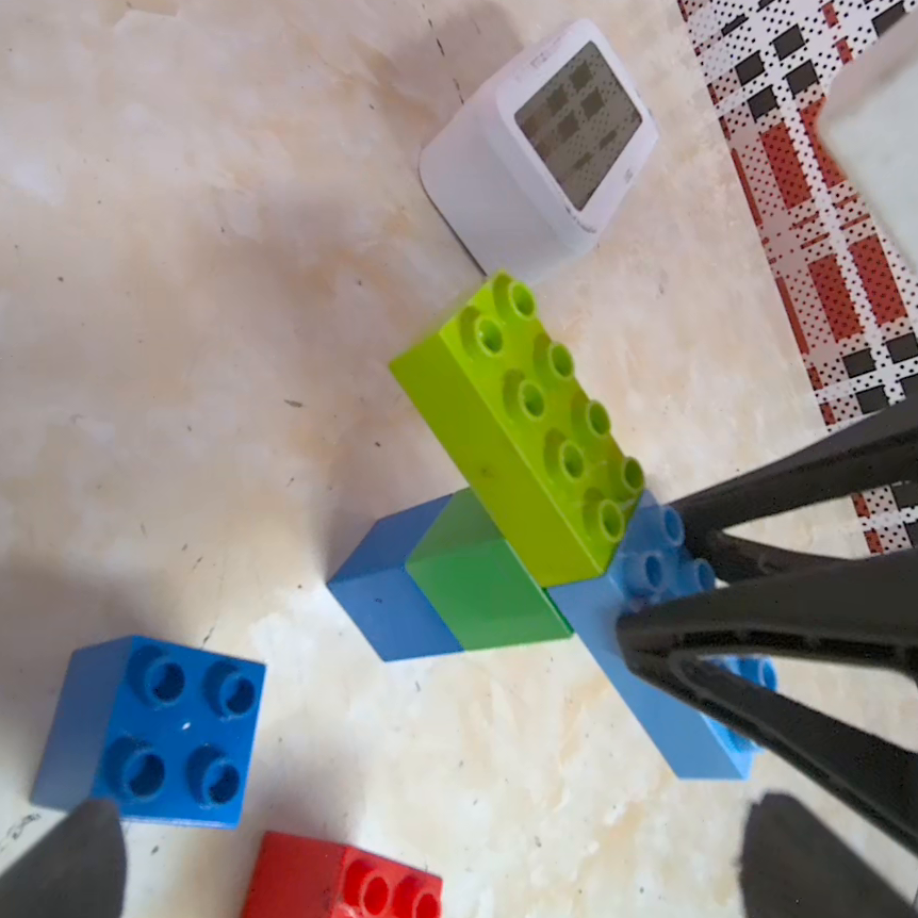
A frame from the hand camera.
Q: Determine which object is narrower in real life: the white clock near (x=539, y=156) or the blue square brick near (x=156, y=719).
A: the blue square brick
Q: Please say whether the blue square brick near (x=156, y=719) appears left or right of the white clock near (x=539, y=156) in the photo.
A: left
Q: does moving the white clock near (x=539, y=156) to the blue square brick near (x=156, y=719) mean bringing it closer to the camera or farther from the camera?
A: closer
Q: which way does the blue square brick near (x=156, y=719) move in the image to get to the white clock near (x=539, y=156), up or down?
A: up
